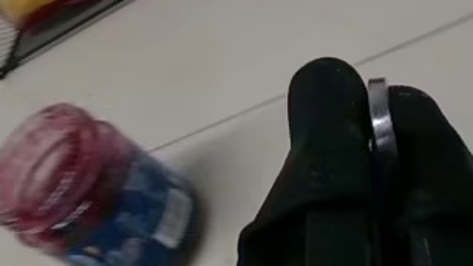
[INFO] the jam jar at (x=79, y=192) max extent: 0.093m.
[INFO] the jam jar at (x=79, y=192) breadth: 0.055m.
